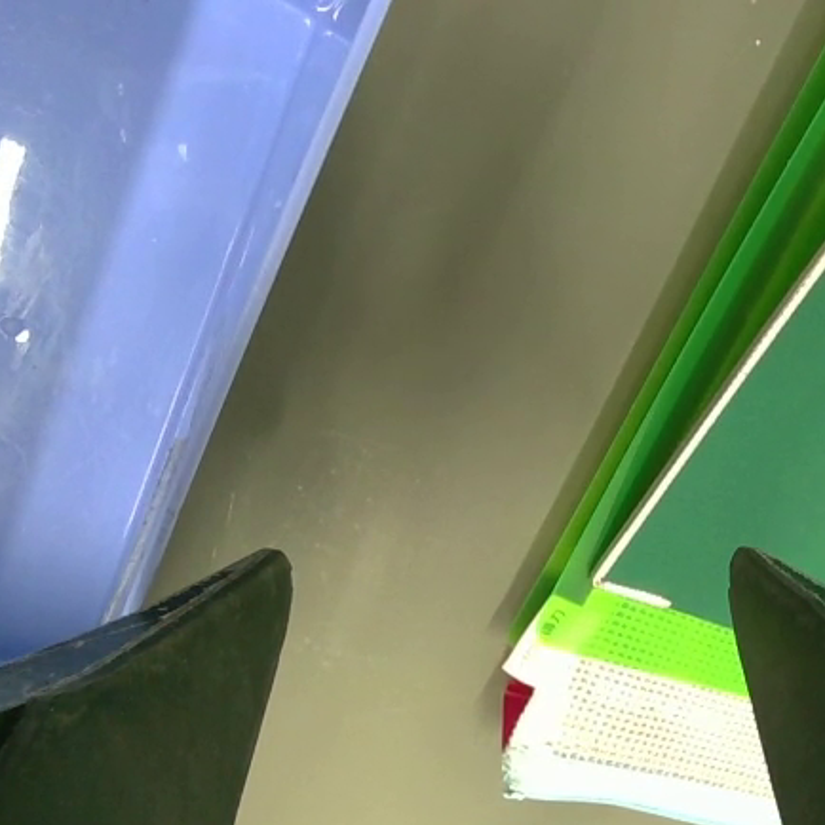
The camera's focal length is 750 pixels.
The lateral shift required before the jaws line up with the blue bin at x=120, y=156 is 0.075 m to the left.
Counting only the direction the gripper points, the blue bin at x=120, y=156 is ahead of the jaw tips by 0.058 m.
